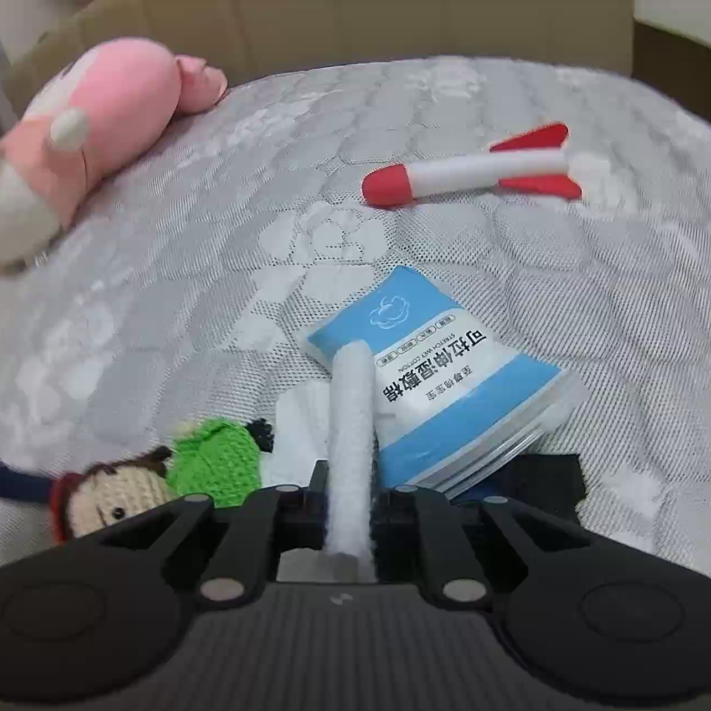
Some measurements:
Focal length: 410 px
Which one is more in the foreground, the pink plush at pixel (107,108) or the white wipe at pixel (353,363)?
Between the pink plush at pixel (107,108) and the white wipe at pixel (353,363), the one more in the foreground is the white wipe.
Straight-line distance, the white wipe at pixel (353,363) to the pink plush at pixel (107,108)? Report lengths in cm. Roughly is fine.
The 3D distance between the white wipe at pixel (353,363) and the pink plush at pixel (107,108) comes to 48 centimeters.
